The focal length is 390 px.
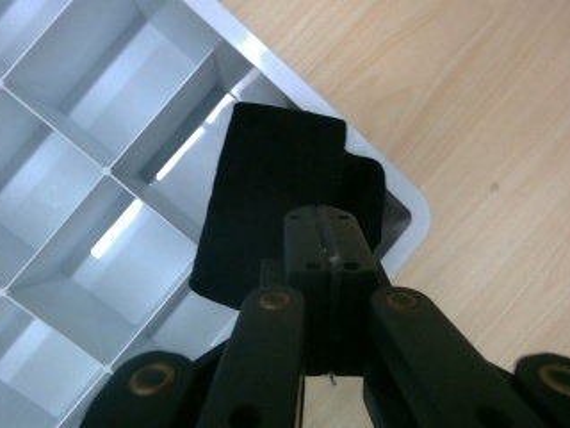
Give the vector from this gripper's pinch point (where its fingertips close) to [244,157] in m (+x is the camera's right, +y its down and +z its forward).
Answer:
(-0.025, -0.030, 0.048)

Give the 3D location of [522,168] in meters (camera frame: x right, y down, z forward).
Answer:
(0.160, -0.031, 0.261)

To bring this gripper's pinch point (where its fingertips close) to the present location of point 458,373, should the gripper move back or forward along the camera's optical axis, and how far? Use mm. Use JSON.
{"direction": "back", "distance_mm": 59}

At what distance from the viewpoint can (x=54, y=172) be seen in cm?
22.1

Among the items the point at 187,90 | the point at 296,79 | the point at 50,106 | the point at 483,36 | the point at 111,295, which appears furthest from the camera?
the point at 483,36

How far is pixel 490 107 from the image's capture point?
255 mm

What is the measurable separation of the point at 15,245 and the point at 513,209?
0.312 meters

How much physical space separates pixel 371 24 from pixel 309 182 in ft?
0.471

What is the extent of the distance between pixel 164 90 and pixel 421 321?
0.207m

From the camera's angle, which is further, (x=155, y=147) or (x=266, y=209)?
(x=155, y=147)

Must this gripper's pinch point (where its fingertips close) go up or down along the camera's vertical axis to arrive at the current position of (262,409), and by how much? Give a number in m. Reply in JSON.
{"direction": "down", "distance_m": 0.018}

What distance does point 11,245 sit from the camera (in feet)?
0.688

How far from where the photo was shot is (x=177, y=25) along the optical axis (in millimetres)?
190

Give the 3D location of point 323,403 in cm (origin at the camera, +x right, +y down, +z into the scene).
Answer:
(2.5, 12.6, 25.5)

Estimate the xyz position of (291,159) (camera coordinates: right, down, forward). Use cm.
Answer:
(0.2, -2.2, 15.6)

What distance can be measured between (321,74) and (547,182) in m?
0.172

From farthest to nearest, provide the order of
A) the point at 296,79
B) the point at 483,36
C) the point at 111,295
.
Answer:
the point at 483,36, the point at 111,295, the point at 296,79

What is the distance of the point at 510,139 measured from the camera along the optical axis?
0.848 ft

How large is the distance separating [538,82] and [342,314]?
0.262 m

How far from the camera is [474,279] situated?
26.3 centimetres

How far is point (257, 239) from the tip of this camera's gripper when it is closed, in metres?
0.053

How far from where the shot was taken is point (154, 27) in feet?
0.728

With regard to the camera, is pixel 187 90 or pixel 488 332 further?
pixel 488 332

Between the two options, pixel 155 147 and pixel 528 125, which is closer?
pixel 155 147

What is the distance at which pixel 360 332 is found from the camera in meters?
0.082

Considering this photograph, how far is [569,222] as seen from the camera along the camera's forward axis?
10.61 inches

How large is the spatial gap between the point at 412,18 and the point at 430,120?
0.065 meters
